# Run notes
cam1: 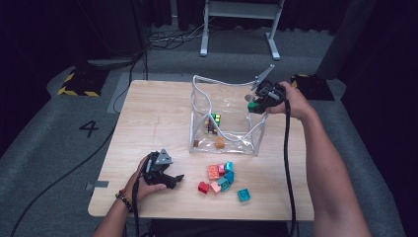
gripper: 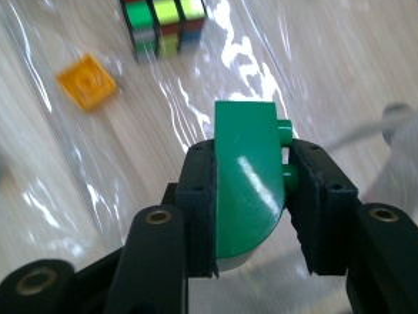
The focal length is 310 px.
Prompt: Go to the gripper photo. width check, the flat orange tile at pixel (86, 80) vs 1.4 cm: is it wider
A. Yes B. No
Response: A.

